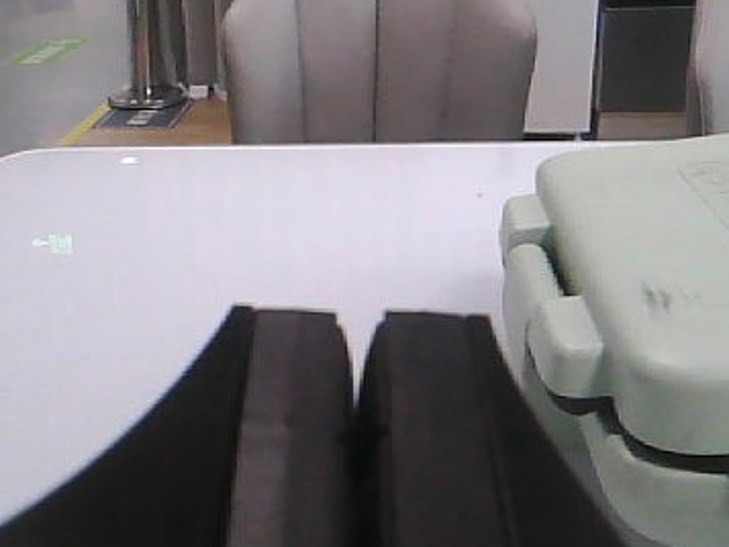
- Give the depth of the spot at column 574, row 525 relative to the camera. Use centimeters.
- Depth: 8.2 centimeters.
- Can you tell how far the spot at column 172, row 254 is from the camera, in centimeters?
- The camera is 70.4 centimeters from the spot at column 172, row 254.
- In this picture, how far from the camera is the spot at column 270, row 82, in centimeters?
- It's about 156.0 centimeters away.
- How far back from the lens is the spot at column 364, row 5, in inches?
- It's about 62.9 inches away.
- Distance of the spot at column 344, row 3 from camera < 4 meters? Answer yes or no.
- Yes
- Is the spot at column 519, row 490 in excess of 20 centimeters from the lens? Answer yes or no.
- No
